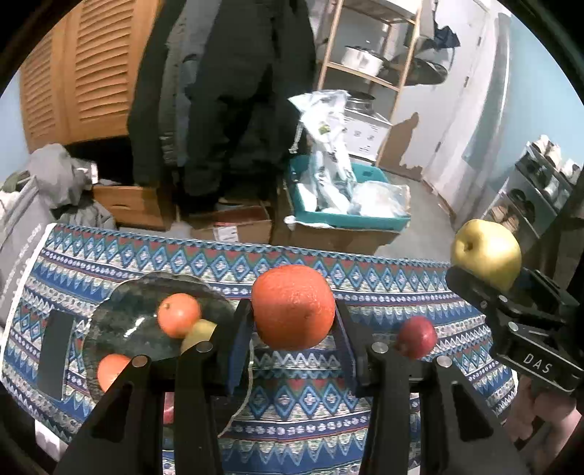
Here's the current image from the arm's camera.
Give me the depth of the spot at (132, 222).
A. 75.4 centimetres
B. 165.1 centimetres
Answer: A.
please estimate depth for the spot at (162, 117)
A. 41.6 centimetres
B. 14.3 centimetres
C. 71.1 centimetres
D. 24.4 centimetres
Answer: A.
Is the spot at (212, 63) or the spot at (351, 412) the nearer one?
A. the spot at (212, 63)
B. the spot at (351, 412)
Answer: B.
How far are the spot at (351, 412) and the spot at (237, 337) from each other?
A. 14.6 centimetres
B. 7.8 centimetres
C. 27.4 centimetres
D. 51.5 centimetres
Answer: C.
Which one is more in the foreground, the spot at (115, 203) or the spot at (237, 337)?
A. the spot at (115, 203)
B. the spot at (237, 337)
Answer: B.
Camera distance of the spot at (328, 105)?
A. 15.7 centimetres
B. 51.5 centimetres
C. 28.5 centimetres
D. 93.0 centimetres
Answer: B.
Please give distance of the spot at (328, 105) from the spot at (132, 222).
A. 18.7 centimetres
B. 39.6 centimetres
C. 83.8 centimetres
Answer: C.
